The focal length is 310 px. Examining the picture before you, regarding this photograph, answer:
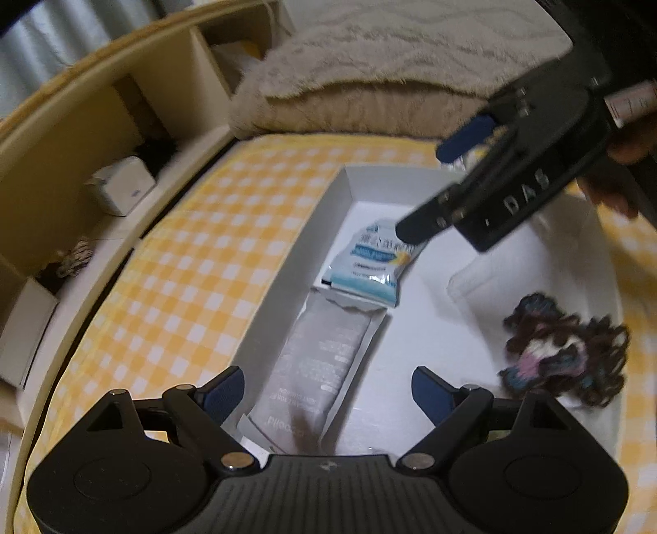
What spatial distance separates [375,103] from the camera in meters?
0.394

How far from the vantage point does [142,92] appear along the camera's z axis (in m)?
0.520

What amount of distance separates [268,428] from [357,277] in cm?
14.2

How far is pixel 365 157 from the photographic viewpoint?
399 millimetres

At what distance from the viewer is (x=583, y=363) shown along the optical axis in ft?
0.458

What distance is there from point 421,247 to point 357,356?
0.414 feet

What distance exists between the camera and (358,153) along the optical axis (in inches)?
16.11

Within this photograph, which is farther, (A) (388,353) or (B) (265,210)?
(B) (265,210)

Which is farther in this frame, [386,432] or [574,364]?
[386,432]

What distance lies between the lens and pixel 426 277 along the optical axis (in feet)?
0.863

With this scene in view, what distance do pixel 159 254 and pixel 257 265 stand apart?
0.552 ft

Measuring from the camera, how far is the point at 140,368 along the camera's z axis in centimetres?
28.1

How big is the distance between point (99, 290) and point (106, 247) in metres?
0.090

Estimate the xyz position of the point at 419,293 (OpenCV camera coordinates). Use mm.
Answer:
(79, -6, 256)

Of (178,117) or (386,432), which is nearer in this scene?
(386,432)

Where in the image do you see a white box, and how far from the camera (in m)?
(288, 262), 0.255 m

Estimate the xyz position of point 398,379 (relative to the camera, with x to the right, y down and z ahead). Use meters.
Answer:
(0.053, 0.060, 0.220)

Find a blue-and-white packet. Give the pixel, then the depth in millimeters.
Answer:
[368, 262], 271 millimeters

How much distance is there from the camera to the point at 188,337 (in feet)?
0.957

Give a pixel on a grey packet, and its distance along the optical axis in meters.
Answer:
(315, 370), 0.217 meters
